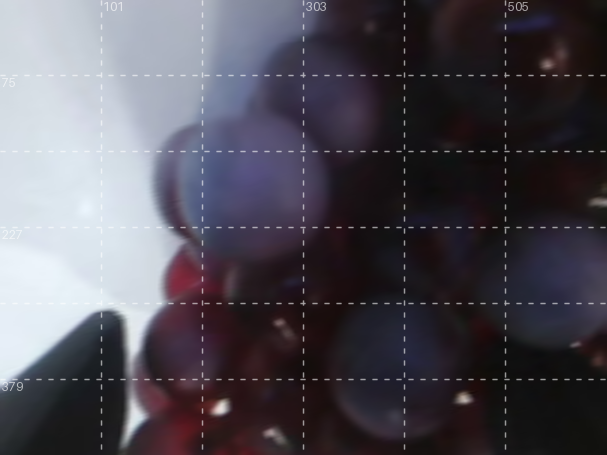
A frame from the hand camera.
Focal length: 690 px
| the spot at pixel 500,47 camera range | 3.5 inches |
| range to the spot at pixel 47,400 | 3.5 inches |
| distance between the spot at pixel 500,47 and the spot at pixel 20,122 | 4.0 inches |
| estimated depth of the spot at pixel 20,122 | 5.7 inches |
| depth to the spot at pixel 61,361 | 3.9 inches |
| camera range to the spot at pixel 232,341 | 4.7 inches |
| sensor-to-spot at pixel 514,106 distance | 3.6 inches |
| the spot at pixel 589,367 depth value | 3.9 inches |
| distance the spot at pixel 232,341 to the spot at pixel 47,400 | 1.5 inches |
